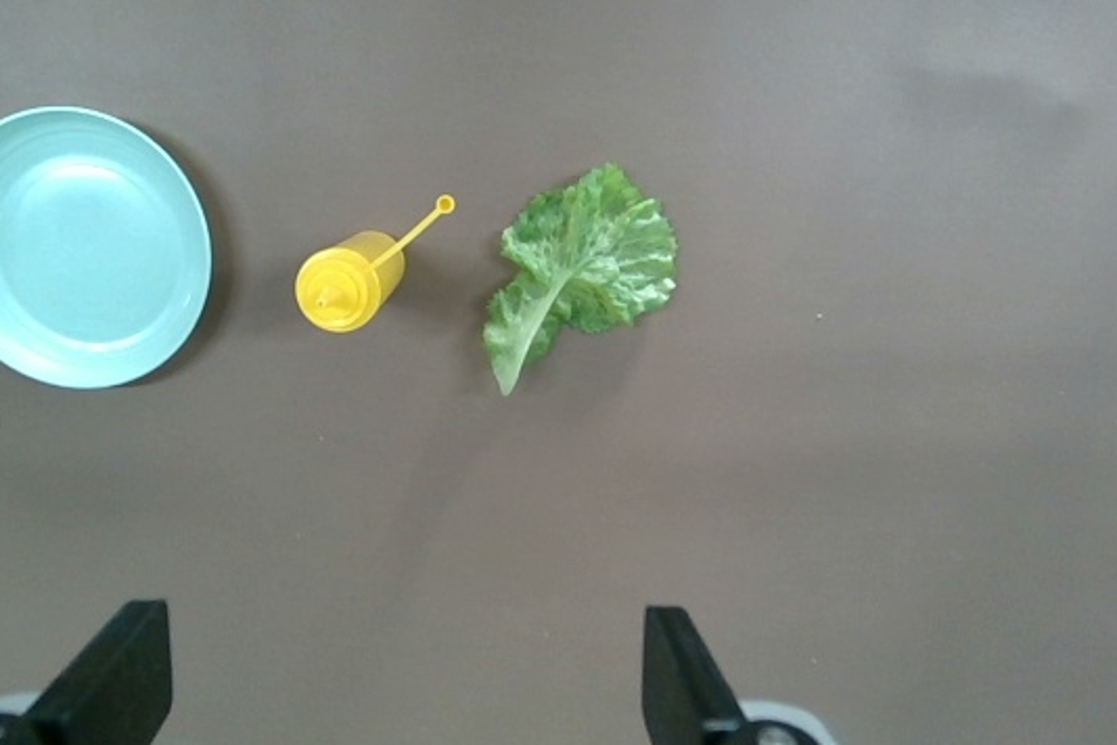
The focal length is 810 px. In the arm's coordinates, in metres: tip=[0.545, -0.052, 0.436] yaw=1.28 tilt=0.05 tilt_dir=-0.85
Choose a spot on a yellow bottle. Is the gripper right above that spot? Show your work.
Yellow bottle: pixel (348, 283)
Spot straight below the gripper: (464, 314)
Gap right in the image ≈ -0.059 m
Gap up in the image ≈ 0.040 m
Image right, in the arm's axes = (cos(yaw), sin(yaw)) = (cos(1.28), sin(1.28)) = (0.287, 0.958)
Image up, in the arm's axes = (-sin(yaw), cos(yaw)) = (-0.958, 0.287)
Move = gap right × image right + gap up × image up = -0.059 × (0.287, 0.958) + 0.040 × (-0.958, 0.287) = (-0.055, -0.045) m
New position = tip + move = (0.545, -0.052) + (-0.055, -0.045) = (0.490, -0.097) m
Length of the move = √((-0.055)² + (-0.045)²) = 0.071 m
Lined up (within 0.02 m)? 0.071 ≥ 0.02, so no
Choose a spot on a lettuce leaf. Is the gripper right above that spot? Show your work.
Lettuce leaf: pixel (582, 268)
Spot straight below the gripper: (464, 314)
Gap right in the image ≈ 0.084 m
Gap up in the image ≈ 0.034 m
Image right, in the arm's axes = (cos(yaw), sin(yaw)) = (cos(1.28), sin(1.28)) = (0.287, 0.958)
Image up, in the arm's axes = (-sin(yaw), cos(yaw)) = (-0.958, 0.287)
Move = gap right × image right + gap up × image up = 0.084 × (0.287, 0.958) + 0.034 × (-0.958, 0.287) = (-0.008, 0.090) m
New position = tip + move = (0.545, -0.052) + (-0.008, 0.090) = (0.537, 0.038) m
Length of the move = √((-0.008)² + 0.090²) = 0.090 m
Lined up (within 0.02 m)? 0.090 ≥ 0.02, so no
